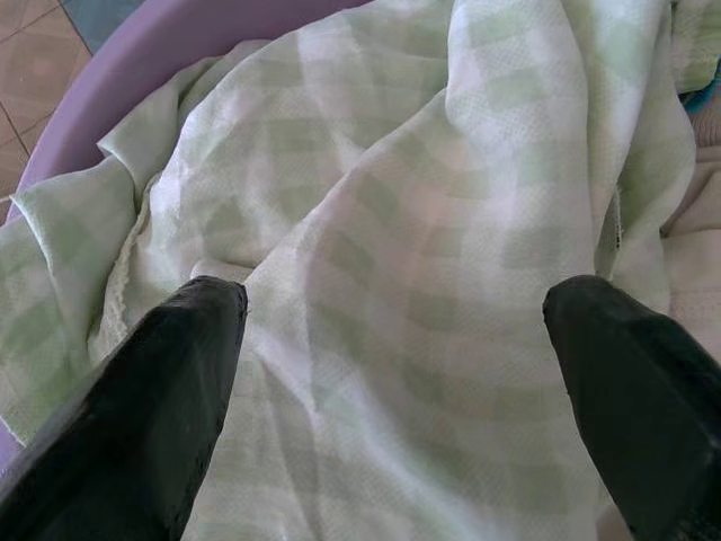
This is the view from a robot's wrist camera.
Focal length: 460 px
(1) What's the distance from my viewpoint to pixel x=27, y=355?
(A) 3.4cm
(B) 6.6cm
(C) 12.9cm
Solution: C
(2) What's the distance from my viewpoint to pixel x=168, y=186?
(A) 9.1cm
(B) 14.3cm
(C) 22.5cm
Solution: B
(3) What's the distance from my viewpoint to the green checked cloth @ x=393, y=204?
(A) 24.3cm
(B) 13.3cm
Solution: B
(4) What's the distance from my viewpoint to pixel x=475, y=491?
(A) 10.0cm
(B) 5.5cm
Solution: A
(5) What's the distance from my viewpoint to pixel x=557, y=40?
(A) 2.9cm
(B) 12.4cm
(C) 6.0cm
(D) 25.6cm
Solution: B
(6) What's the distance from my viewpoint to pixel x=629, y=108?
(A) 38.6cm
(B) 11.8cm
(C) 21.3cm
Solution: B
